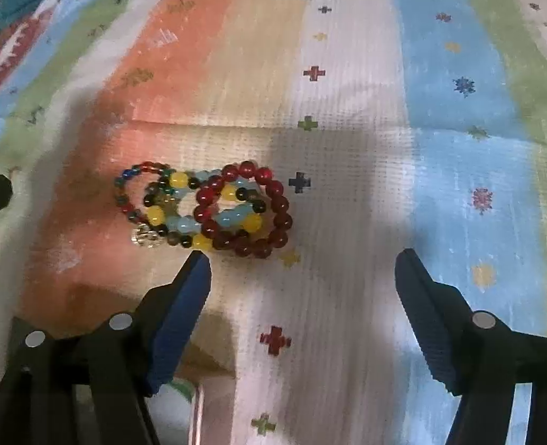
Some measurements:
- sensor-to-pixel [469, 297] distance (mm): 189
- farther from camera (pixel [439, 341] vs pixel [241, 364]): pixel [241, 364]
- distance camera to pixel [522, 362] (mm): 56
